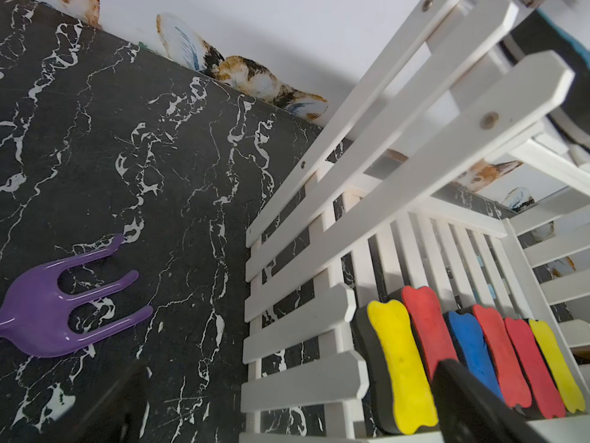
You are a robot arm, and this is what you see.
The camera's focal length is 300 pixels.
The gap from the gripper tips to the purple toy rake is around 235 mm.
